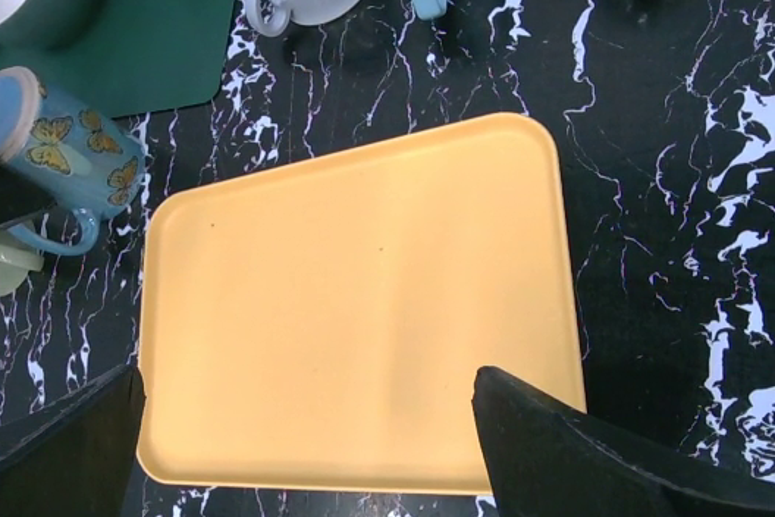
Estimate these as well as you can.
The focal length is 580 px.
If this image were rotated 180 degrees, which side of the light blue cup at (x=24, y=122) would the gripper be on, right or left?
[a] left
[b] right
a
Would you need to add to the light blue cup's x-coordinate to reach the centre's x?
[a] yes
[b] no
a
